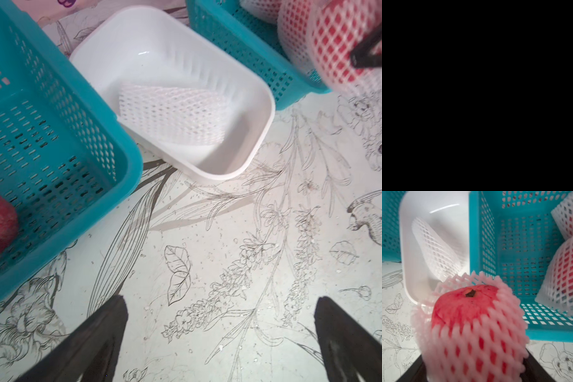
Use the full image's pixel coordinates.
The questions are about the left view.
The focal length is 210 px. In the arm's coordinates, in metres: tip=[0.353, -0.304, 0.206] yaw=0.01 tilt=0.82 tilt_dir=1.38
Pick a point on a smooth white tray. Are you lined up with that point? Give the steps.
Smooth white tray: pixel (267, 109)
Where the gripper would land, going straight down: (190, 281)
Gap right in the picture ≈ 0.091 m
Gap up in the picture ≈ 0.208 m
Picture right, in the arm's axes = (cos(yaw), sin(yaw)) = (cos(0.01), sin(0.01)) = (1.000, 0.010)
Picture up, in the arm's axes = (-sin(yaw), cos(yaw)) = (-0.010, 1.000)
Move = gap right × picture right + gap up × picture up = 0.091 × (1.000, 0.010) + 0.208 × (-0.010, 1.000) = (0.089, 0.209) m
New position = tip + move = (0.353, -0.304) + (0.089, 0.209) = (0.442, -0.095) m
Length of the move = √(0.089² + 0.209²) = 0.227 m
Lined up (within 0.02 m)? 0.227 ≥ 0.02, so no
